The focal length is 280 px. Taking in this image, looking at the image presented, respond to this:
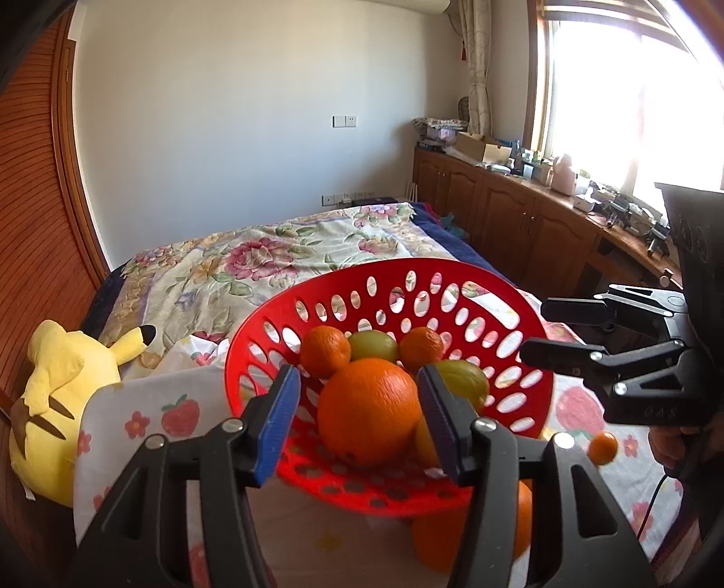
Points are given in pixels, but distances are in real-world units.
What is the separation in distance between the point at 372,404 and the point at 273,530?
0.135 metres

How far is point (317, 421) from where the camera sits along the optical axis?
0.183m

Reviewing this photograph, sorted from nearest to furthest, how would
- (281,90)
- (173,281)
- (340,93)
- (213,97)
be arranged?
(173,281) < (213,97) < (281,90) < (340,93)

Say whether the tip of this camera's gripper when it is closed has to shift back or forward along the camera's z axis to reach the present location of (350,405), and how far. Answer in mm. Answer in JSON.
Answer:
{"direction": "forward", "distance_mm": 38}

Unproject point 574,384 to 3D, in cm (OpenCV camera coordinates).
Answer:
(26.6, 10.5, 25.6)

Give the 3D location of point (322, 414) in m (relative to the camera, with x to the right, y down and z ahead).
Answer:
(-0.025, 0.078, 0.178)

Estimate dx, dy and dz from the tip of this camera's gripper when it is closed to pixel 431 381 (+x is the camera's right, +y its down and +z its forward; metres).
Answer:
(0.028, -0.004, -0.030)

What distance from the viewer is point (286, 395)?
0.313 feet

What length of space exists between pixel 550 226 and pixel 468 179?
2.129ft

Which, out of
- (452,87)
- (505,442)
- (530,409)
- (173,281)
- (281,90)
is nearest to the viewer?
(505,442)

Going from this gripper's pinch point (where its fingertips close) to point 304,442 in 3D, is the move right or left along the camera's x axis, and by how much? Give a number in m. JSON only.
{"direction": "left", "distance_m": 0.039}

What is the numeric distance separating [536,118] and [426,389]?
79.59 inches

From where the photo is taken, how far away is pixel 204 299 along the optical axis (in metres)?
0.787

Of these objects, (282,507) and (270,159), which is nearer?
(282,507)

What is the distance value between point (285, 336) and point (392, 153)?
2.076m

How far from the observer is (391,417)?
0.541 ft

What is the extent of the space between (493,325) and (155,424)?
0.357 metres

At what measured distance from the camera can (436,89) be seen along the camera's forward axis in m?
1.664

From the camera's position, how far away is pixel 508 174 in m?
1.357

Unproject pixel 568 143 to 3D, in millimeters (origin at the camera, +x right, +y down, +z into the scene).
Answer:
(1350, -1013, 1199)

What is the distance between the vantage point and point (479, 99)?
1.438 metres

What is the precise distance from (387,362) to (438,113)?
7.598ft

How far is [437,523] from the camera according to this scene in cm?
11.9

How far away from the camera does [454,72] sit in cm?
158.8

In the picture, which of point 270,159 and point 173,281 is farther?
point 270,159

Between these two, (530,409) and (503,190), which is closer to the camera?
(530,409)

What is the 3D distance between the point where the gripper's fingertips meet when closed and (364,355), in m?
0.115
